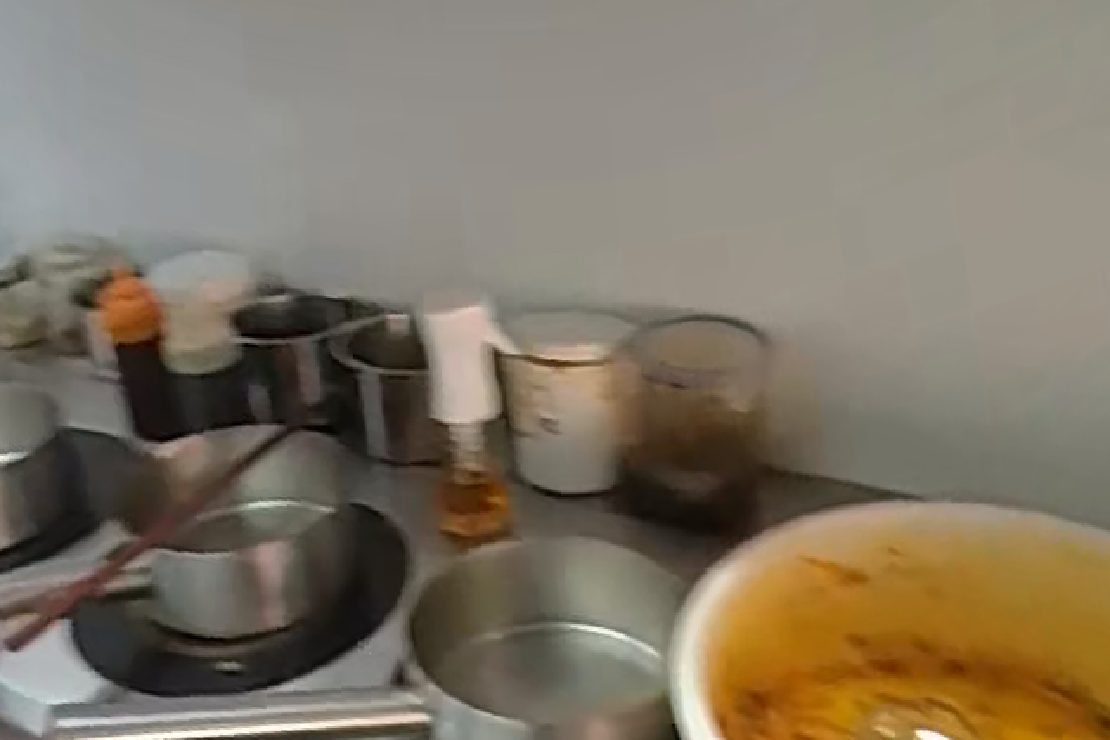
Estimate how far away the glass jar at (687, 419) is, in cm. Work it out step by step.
Opposite edges: (697, 312), (697, 502)
Actual size: about 17.3 cm
Size in the image = 502 - 312 = 190 px
Focal length: about 1170 px
Distance from the camera = focal length * actual size / size in the image = 1170 * 17.3 / 190 = 106.5 cm
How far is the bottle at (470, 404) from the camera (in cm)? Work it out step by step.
Opposite edges: (457, 291), (484, 544)
Actual size: about 22.4 cm
Size in the image = sqrt((484 - 457)^2 + (544 - 291)^2) = 254 px
Distance from the camera = focal length * actual size / size in the image = 1170 * 22.4 / 254 = 103.2 cm
